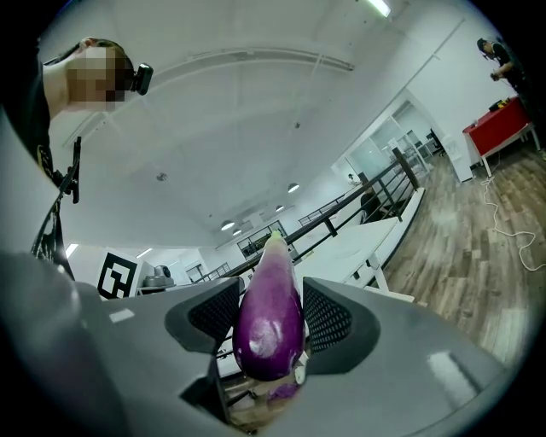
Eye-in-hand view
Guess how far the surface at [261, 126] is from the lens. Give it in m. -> 2.771 m, roughly.
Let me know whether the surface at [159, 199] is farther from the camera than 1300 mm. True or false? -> True.
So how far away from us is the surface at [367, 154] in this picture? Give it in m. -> The surface at [367, 154] sits about 4.361 m away.
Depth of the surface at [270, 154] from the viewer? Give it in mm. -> It's 3849 mm away.
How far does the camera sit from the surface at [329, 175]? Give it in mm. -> I'd say 5019 mm.
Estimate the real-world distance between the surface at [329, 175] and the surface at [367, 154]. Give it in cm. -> Roughly 187.3 cm in a straight line.
